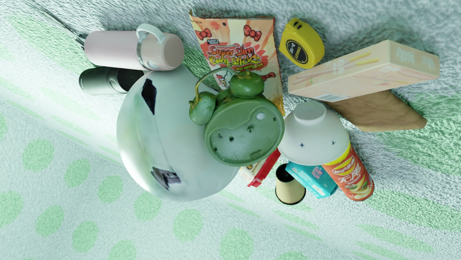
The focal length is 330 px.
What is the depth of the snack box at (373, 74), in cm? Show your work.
Opposite edges: (288, 91), (437, 56)
Real span parallel to the image plane ~ 18.7 cm
Apparent span = sqrt((437 - 288)**2 + (91 - 56)**2) = 153 px
Depth = focal length * real span / apparent span = 330 * 18.7 / 153 = 40.3 cm
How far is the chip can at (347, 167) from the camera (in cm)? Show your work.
Opposite edges: (338, 157), (370, 196)
Real span parallel to the image plane ~ 10.1 cm
Apparent span = sqrt((370 - 338)**2 + (196 - 157)**2) = 50 px
Depth = focal length * real span / apparent span = 330 * 10.1 / 50 = 66.7 cm
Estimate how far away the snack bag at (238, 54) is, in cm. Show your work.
Opposite edges: (189, 11), (284, 115)
Real span parallel to the image plane ~ 21.4 cm
Apparent span = sqrt((284 - 189)**2 + (115 - 11)**2) = 141 px
Depth = focal length * real span / apparent span = 330 * 21.4 / 141 = 50.1 cm
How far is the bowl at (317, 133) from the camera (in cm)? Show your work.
Opposite edges: (279, 143), (349, 143)
Real span parallel to the image plane ~ 11.3 cm
Apparent span = 349 - 279 = 70 px
Depth = focal length * real span / apparent span = 330 * 11.3 / 70 = 53.3 cm
